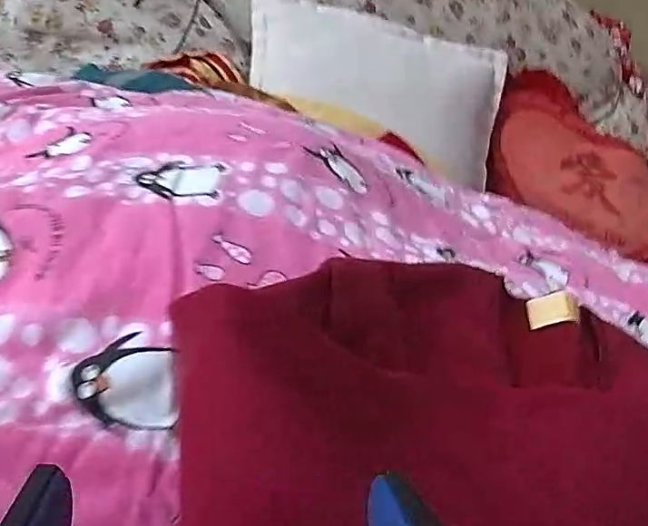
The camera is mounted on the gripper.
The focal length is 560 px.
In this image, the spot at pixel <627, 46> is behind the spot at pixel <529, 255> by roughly 22.5 in.
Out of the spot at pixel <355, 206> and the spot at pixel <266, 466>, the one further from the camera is the spot at pixel <355, 206>.
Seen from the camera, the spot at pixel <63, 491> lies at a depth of 3.7 in.
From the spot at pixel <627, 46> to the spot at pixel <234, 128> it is 41.7 in.
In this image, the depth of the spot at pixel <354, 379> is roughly 8.4 in.
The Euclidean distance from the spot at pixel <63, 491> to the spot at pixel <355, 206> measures 10.9 in.
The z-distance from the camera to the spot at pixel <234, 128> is 14.4 in.
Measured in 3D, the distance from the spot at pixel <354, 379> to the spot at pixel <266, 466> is 2.1 in.
